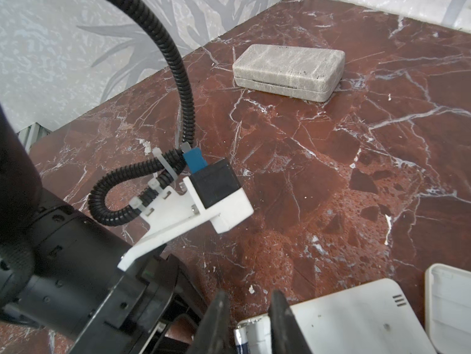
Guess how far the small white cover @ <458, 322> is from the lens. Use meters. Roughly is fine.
Roughly 0.14 meters.
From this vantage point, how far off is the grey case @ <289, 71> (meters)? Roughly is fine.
Roughly 0.29 meters.
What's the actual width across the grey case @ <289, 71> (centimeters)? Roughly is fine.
Roughly 7 centimeters.
